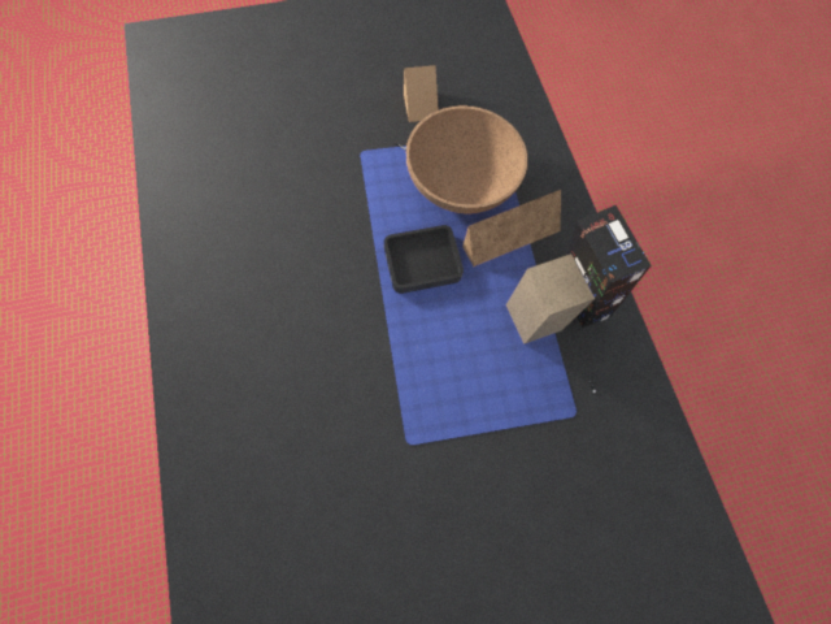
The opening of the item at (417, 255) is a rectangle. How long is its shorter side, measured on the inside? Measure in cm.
8 cm.
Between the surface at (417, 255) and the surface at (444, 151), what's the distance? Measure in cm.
19 cm.
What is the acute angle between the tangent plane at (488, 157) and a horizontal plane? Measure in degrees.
39 degrees.
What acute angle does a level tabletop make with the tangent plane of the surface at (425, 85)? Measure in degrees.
44 degrees.
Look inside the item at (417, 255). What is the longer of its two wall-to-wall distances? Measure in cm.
10 cm.
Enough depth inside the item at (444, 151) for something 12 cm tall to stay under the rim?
Nope.
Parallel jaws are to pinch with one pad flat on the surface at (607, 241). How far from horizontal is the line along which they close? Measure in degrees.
77 degrees.
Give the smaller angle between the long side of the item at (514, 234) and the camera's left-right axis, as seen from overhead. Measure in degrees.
25 degrees.
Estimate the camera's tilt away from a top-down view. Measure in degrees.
20 degrees.
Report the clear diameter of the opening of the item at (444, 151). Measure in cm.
17 cm.
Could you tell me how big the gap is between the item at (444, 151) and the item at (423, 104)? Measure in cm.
7 cm.
